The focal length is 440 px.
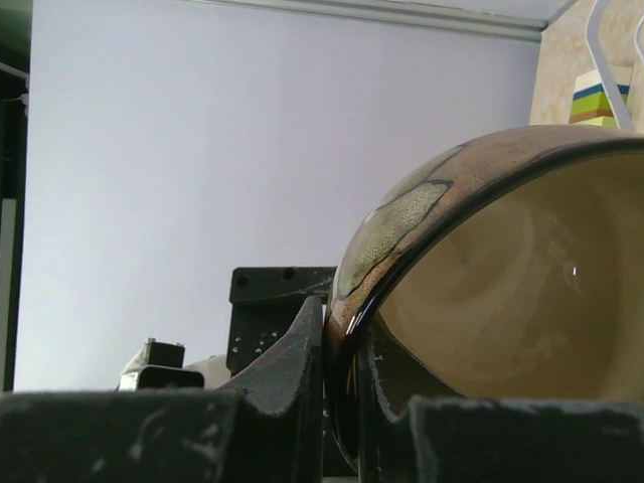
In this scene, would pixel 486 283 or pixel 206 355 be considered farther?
pixel 206 355

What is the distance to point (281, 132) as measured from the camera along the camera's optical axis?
0.82 meters

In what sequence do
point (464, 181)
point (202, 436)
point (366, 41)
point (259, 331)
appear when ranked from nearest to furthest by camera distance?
point (202, 436)
point (464, 181)
point (259, 331)
point (366, 41)

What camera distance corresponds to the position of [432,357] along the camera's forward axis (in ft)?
0.54

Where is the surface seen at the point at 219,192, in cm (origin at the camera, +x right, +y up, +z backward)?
(-19.1, 9.3, -84.4)

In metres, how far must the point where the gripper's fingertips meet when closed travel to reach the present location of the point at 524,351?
0.08

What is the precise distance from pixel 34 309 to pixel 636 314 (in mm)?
1013

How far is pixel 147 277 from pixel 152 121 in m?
0.30

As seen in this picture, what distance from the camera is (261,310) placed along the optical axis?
26.9cm

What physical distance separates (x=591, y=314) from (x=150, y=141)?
839 millimetres

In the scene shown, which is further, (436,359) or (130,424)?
(436,359)

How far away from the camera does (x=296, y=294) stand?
247mm

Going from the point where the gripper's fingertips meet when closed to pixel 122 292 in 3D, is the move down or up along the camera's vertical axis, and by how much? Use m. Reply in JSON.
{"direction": "down", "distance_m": 0.078}

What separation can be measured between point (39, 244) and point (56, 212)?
0.07 meters

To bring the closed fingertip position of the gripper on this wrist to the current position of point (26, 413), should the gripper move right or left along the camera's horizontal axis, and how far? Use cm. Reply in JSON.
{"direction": "left", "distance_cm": 3.0}

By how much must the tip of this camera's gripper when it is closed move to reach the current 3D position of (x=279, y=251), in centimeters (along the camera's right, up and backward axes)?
(-8.7, 0.3, -69.5)

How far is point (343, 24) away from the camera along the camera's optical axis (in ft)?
2.62

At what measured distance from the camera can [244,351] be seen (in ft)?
0.86

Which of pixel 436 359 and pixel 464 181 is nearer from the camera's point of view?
pixel 464 181

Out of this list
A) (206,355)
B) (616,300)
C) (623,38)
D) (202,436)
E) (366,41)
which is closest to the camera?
(202,436)

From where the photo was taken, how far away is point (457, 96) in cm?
79.2

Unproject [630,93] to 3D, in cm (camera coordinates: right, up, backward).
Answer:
(34.1, 16.4, -45.2)

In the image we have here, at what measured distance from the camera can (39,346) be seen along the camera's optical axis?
899mm

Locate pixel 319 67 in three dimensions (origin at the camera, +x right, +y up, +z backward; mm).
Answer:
(-3, 322, -810)

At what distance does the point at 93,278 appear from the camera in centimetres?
87.9

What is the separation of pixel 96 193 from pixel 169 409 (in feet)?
3.07

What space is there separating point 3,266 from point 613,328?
2760 millimetres
